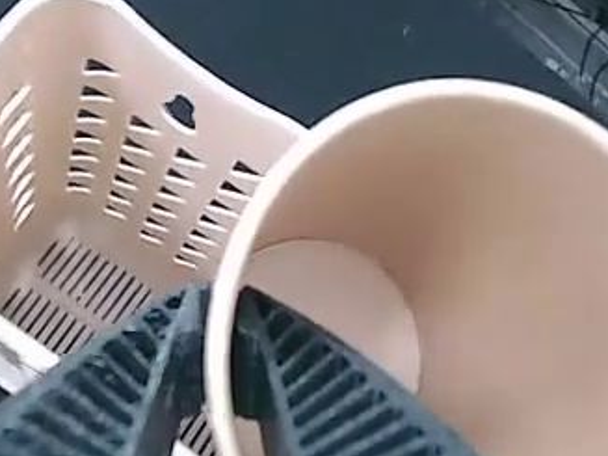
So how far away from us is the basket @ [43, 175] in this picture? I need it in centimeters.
26.6 cm
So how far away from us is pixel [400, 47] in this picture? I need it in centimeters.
37.9 cm
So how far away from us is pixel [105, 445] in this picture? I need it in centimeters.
9.6 cm
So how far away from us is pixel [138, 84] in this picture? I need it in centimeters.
21.8 cm
